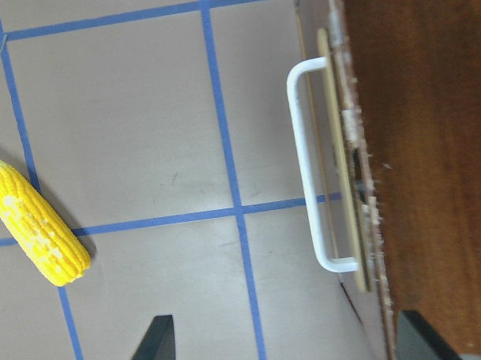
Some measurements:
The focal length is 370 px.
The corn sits 36.7 centimeters from the gripper's fingertips.
